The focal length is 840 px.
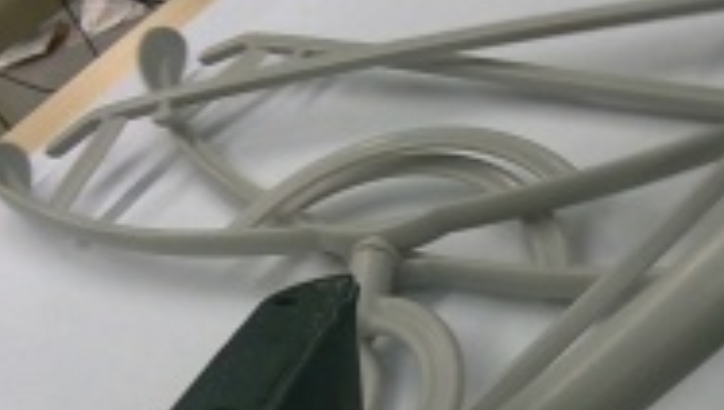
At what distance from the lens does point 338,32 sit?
0.423 meters

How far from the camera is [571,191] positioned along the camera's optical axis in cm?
24.2

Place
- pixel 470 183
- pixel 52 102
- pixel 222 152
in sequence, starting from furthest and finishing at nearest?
pixel 52 102
pixel 222 152
pixel 470 183

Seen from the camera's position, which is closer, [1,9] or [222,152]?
[222,152]

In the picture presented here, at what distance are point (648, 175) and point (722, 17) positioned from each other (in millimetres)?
107

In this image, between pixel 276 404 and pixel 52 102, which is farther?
pixel 52 102

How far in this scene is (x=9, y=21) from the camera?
1.727 meters

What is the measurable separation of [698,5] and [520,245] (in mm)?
116

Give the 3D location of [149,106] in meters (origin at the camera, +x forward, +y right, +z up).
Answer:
(0.381, -0.086, 0.041)

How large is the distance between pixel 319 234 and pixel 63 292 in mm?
120

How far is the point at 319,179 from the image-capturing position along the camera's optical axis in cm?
30.2

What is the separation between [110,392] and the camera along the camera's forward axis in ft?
0.943

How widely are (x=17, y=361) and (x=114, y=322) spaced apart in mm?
38

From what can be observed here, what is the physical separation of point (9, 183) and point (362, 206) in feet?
0.550

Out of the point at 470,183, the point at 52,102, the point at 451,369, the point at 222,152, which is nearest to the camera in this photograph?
the point at 451,369

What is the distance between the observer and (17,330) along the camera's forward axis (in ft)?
1.105

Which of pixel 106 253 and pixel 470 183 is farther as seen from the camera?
pixel 106 253

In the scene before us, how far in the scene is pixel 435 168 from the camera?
0.288m

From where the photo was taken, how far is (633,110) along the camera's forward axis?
0.287 metres

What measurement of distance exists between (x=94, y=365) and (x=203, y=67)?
0.194 metres

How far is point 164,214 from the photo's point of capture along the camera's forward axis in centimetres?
35.8

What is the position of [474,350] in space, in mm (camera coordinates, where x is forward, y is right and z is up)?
(236, 32, -41)

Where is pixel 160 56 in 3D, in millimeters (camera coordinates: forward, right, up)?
(427, -91, 69)
